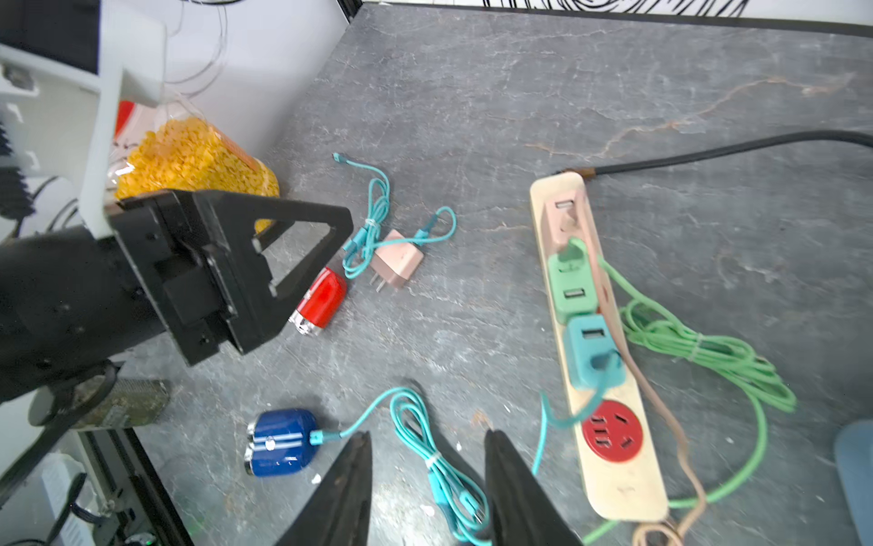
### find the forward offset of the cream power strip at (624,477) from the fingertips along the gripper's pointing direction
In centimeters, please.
6.3

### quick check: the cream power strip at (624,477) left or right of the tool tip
right

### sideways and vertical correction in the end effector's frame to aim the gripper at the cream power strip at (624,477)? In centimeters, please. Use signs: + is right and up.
(13.1, -11.7)

